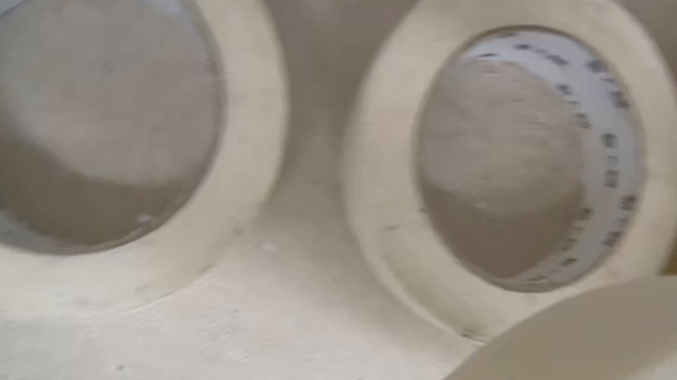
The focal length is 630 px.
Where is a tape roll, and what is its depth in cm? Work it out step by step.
Pixel: (527, 17)
Opposite edges: (347, 207), (671, 80)
Size in pixels = sqrt((671 - 347)**2 + (207 - 80)**2) = 348 px
Actual size ~ 11.8 cm
Depth = focal length * actual size / size in pixels = 630 * 11.8 / 348 = 21.4 cm
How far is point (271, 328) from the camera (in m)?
0.215
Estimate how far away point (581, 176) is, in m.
0.246
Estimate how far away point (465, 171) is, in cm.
23.3
